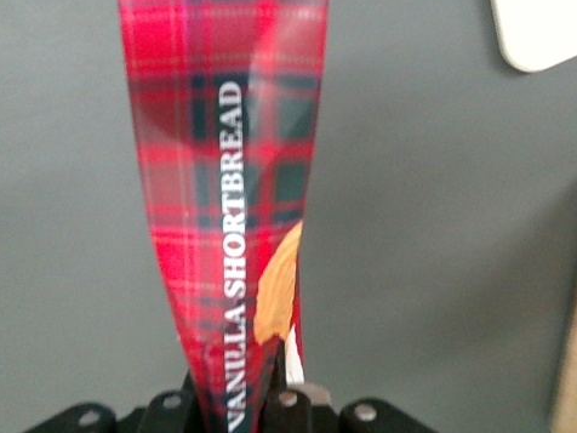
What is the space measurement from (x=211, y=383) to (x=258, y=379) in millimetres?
11

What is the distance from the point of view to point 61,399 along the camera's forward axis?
45.1cm

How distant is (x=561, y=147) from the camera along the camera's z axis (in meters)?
0.485

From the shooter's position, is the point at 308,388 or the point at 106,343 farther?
the point at 106,343

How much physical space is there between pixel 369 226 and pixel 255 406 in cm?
36.4

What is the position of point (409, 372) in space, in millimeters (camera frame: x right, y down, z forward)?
(134, 174, 532)

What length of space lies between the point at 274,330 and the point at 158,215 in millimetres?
38

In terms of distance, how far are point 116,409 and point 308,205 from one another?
28.0 centimetres

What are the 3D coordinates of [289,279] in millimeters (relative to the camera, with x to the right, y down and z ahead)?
(0, 15, 110)

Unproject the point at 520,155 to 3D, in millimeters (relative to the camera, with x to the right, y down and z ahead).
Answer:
(233, -61, 477)

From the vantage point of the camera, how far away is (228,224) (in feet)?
0.320

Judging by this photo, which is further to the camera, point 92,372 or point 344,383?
point 344,383

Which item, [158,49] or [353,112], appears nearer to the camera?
[158,49]

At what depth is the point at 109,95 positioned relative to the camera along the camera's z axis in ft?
1.238

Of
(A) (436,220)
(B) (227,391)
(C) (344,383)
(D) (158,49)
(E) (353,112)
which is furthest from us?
(C) (344,383)

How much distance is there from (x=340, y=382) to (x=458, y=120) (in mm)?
299

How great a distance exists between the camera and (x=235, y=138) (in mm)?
92

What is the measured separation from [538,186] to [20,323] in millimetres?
525

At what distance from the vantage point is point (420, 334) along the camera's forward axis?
518 mm

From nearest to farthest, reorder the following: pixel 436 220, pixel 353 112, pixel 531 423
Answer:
pixel 353 112 < pixel 436 220 < pixel 531 423

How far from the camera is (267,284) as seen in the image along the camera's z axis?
0.105 metres

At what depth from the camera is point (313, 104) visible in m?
0.098

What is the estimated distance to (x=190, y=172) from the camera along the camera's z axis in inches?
3.75
